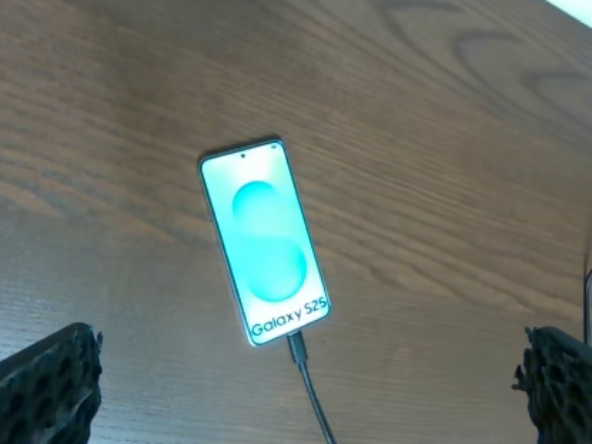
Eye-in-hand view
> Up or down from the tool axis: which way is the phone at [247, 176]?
down
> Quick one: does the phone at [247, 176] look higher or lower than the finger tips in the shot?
higher
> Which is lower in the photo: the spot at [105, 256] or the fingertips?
the fingertips
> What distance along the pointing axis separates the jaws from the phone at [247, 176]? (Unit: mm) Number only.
250
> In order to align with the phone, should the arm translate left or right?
left
